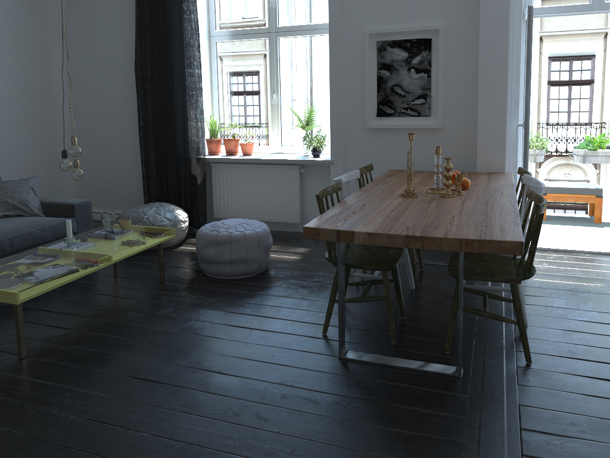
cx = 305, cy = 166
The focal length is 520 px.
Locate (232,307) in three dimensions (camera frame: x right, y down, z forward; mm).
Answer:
(-476, 927, 3450)

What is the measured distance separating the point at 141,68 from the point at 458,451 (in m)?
4.72

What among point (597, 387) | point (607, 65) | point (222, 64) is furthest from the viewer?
point (607, 65)

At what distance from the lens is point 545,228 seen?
5.36m

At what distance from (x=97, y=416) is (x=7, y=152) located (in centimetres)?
385

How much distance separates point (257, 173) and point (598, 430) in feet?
12.5

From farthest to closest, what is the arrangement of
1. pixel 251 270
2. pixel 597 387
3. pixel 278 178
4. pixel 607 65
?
pixel 607 65
pixel 278 178
pixel 251 270
pixel 597 387

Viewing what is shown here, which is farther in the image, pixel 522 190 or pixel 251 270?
pixel 251 270

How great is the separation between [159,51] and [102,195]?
6.13 ft

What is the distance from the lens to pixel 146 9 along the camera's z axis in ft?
17.7

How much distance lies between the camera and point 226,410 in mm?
2295

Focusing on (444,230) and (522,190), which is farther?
(522,190)

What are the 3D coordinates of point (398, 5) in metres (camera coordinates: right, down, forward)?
(0.83, -1.43, 4.67)

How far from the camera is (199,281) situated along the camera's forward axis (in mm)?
3977

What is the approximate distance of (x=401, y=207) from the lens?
120 inches

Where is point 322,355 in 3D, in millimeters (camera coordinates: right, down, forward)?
(93, 999, 2779)

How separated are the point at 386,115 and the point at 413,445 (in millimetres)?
3195

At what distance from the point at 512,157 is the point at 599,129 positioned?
8.17m

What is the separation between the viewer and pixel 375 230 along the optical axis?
8.27 feet

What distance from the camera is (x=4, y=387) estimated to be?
99.3 inches

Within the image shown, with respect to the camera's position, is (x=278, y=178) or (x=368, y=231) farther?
(x=278, y=178)

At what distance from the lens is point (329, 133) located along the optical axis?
5545 millimetres

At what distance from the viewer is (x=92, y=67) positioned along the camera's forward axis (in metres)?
5.91
